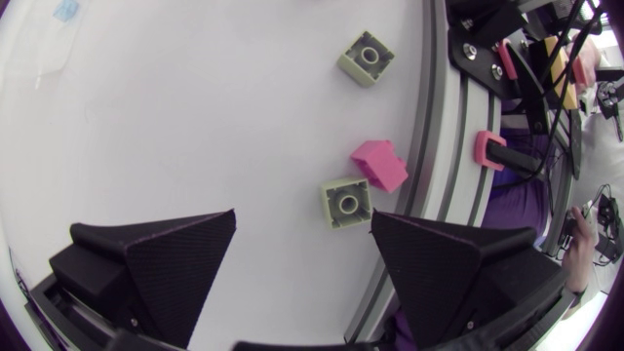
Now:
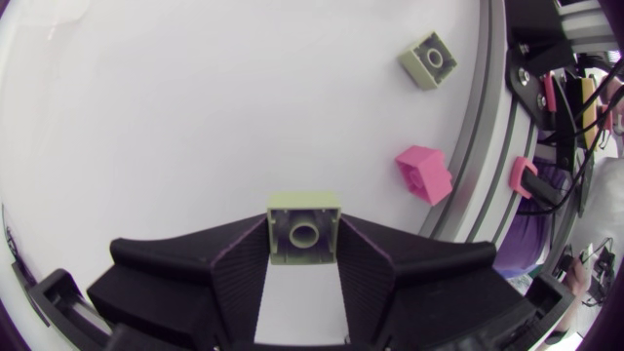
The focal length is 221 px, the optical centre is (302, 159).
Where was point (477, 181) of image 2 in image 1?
[434, 163]
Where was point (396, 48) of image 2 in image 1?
[335, 53]
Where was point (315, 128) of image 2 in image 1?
[269, 141]
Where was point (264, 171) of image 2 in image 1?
[232, 185]
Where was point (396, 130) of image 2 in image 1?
[346, 130]
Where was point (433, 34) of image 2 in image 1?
[365, 33]
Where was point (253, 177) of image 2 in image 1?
[223, 192]
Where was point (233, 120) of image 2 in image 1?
[200, 145]
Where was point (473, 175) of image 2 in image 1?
[431, 158]
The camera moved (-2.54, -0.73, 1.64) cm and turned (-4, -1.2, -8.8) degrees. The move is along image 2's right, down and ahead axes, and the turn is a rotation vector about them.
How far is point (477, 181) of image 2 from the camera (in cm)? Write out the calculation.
Same point in image 1: (434, 163)
Lens distortion: too large to triangulate
Estimated depth ≈ 11.6 cm
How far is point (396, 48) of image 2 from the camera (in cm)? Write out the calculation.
Same point in image 1: (335, 53)
Lens distortion: too large to triangulate
Estimated depth ≈ 13.5 cm
